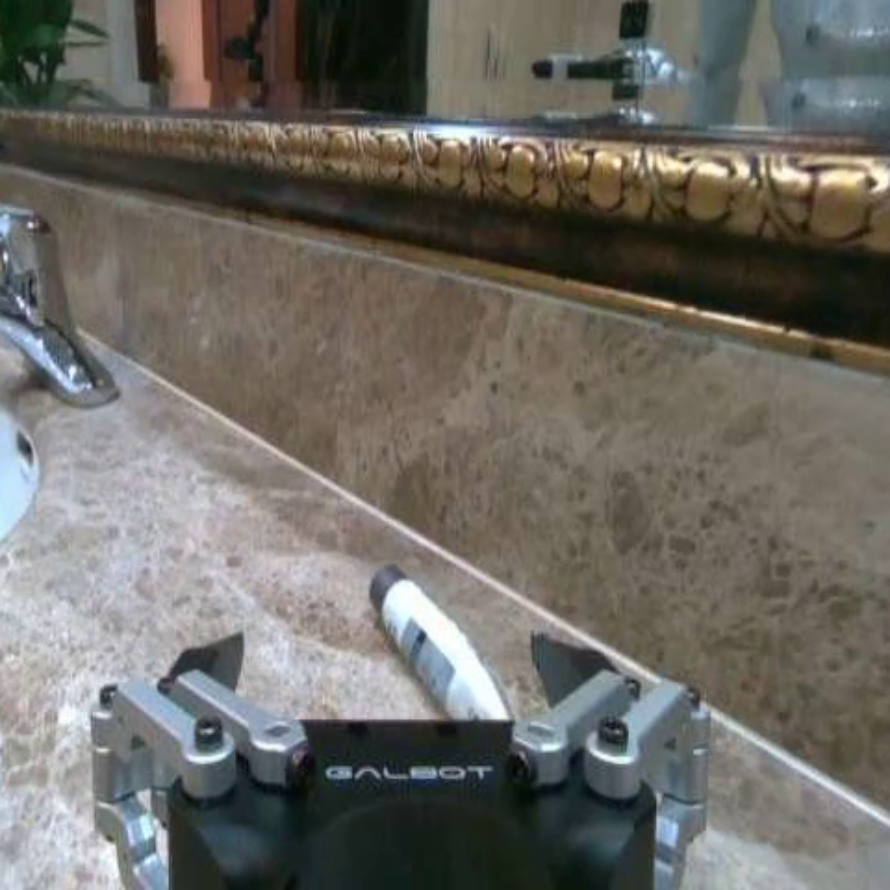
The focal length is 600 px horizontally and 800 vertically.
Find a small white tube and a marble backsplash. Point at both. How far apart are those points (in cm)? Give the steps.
Small white tube: at (436, 649), depth ≈ 26.9 cm
Marble backsplash: at (720, 505), depth ≈ 25.2 cm
Difference in the image plane ≈ 12.7 cm
Depth difference = 26.9 − 25.2 = 1.7 cm
Total distance = √(difference in the image plane² + depth difference²) = √(12.7² + 1.7²) = 12.8 cm
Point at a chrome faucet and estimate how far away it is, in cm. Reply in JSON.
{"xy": [25, 305], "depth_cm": 53.0}
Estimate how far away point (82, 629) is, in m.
0.304
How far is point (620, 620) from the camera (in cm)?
29.3
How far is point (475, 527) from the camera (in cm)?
34.5
